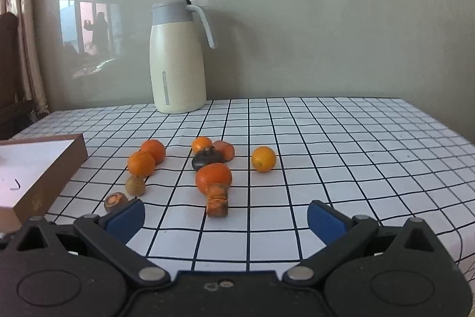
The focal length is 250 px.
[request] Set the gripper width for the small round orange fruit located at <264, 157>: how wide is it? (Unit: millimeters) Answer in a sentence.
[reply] The small round orange fruit located at <264, 157> measures 32 millimeters across.
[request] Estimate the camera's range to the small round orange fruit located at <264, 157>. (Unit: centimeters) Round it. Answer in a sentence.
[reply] Seen from the camera, the small round orange fruit located at <264, 157> lies at a depth of 33 centimeters.
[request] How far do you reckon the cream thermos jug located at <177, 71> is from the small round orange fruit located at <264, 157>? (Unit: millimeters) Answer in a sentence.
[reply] The real-world distance between the cream thermos jug located at <177, 71> and the small round orange fruit located at <264, 157> is approximately 325 millimeters.
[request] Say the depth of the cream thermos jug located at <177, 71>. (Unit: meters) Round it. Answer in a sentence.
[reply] The cream thermos jug located at <177, 71> has a depth from the camera of 0.55 meters.
